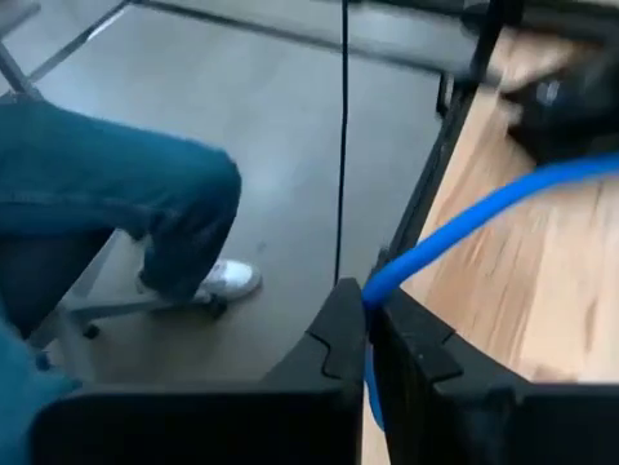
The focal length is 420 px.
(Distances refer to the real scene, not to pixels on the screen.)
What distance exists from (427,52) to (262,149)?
2.629ft

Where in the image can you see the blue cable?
(379, 287)

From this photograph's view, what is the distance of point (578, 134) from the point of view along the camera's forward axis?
13.78 inches

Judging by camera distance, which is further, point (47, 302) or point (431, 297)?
point (47, 302)

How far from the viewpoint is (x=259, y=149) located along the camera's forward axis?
1.494 metres

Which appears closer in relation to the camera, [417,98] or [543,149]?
[543,149]

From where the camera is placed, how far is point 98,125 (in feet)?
2.212

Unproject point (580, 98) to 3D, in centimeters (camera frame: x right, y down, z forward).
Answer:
(23.3, -11.5, 34.5)

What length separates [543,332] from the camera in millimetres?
301

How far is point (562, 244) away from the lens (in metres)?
0.337

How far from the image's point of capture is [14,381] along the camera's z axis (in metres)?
0.478

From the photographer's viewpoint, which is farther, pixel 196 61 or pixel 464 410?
pixel 196 61

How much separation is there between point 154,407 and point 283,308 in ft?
3.719

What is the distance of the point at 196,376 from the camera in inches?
42.30

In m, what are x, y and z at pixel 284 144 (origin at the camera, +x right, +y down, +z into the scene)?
(-0.088, -0.315, 1.495)

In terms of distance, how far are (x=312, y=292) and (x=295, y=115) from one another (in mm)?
728

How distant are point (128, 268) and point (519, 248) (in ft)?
3.747

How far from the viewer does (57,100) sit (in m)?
1.799
